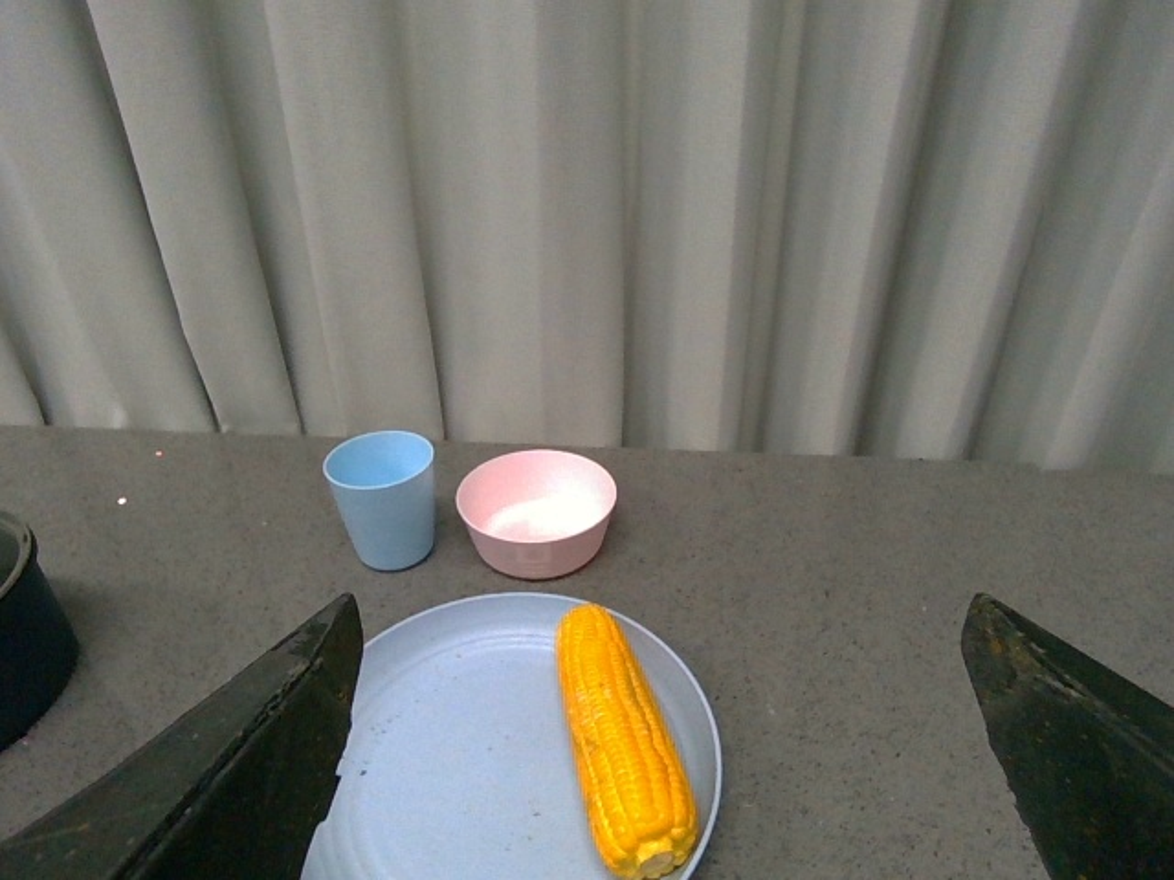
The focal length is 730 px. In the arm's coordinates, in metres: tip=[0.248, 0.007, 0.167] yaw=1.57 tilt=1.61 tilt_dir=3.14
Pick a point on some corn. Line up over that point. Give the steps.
Corn: at (637, 796)
Spot straight below the gripper: below the image
Error right in the image ~ 0.008 m
Error up in the image ~ 0.141 m
Image right, in the arm's axes = (cos(yaw), sin(yaw)) = (cos(1.57), sin(1.57)) = (0.001, 1.000)
Image up, in the arm's axes = (-sin(yaw), cos(yaw)) = (-1.000, 0.001)
Move = error right * image right + error up * image up = 0.008 * (0.001, 1.000) + 0.141 * (-1.000, 0.001) = (-0.141, 0.008) m
New position = tip + move = (0.248, 0.007) + (-0.141, 0.008) = (0.107, 0.015) m
Distance to move = sqrt((-0.141)**2 + 0.008**2) = 0.141 m
Lined up already (within 0.02 m)? 0.141 >= 0.02, so no
